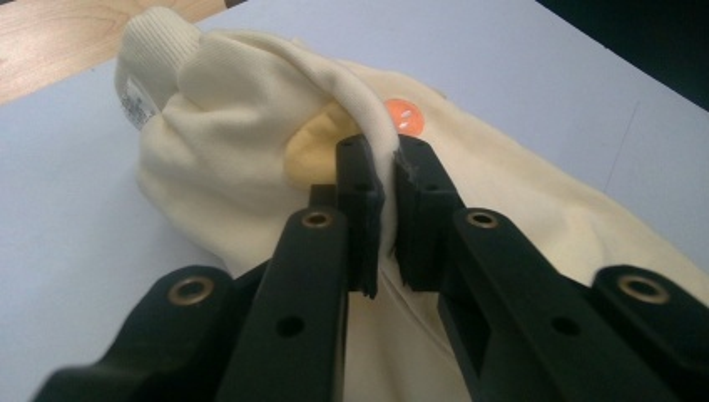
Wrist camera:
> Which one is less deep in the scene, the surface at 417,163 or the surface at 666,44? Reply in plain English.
Going with the surface at 417,163.
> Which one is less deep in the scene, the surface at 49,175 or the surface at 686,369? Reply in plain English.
Going with the surface at 686,369.
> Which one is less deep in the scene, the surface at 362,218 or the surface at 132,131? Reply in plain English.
Going with the surface at 362,218.
